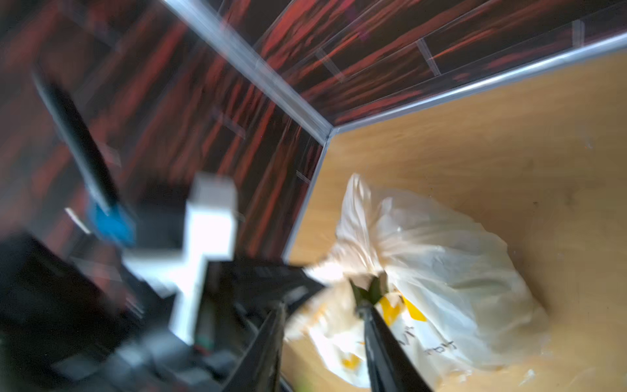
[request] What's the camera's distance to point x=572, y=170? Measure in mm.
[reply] 321 millimeters
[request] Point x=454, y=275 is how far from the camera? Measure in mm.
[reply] 173 millimeters
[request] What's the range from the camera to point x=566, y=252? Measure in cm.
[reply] 29.2 centimeters
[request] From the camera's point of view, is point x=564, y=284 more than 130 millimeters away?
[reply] yes
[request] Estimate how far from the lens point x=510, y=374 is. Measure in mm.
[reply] 283 millimeters
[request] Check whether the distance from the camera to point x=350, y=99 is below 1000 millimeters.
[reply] yes
